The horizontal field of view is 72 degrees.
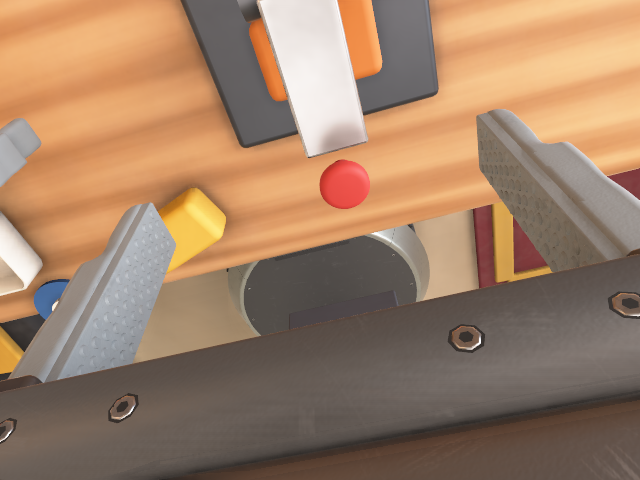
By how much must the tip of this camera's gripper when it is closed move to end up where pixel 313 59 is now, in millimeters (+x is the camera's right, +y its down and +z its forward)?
(-1, -69, 63)

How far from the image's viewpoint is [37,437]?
6.5 centimetres

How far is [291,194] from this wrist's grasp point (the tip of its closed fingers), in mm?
288

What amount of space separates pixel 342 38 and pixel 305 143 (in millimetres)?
56

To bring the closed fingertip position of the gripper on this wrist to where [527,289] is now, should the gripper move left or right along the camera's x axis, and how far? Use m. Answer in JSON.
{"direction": "right", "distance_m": 0.032}

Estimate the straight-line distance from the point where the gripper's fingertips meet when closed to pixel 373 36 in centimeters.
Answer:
21.3

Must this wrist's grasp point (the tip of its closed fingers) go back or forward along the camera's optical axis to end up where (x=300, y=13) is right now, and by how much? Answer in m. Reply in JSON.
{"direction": "forward", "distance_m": 0.051}

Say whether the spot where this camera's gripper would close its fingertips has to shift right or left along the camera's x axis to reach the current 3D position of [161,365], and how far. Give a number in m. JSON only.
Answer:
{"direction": "left", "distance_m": 0.023}

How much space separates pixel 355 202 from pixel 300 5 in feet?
0.314

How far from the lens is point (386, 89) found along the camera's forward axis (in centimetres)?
36.6

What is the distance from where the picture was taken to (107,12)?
0.337 metres

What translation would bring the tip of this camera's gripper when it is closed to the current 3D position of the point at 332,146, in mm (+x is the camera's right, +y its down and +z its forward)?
(9, -33, 91)

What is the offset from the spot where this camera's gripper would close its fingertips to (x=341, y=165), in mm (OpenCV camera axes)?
(13, -18, 67)

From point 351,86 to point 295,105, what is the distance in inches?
1.19

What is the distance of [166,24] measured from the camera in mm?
343

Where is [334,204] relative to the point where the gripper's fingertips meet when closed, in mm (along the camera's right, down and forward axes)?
(10, 1, 77)

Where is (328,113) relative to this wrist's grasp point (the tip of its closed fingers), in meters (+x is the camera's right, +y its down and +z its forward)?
(0.007, -0.048, 0.080)

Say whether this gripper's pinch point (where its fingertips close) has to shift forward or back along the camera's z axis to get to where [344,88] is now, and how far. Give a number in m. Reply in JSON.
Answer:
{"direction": "forward", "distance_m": 0.072}

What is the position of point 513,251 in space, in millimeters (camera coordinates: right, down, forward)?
(604, 36, 1373)

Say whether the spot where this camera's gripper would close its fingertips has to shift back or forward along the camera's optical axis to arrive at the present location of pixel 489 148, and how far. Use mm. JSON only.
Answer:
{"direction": "back", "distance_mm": 21}
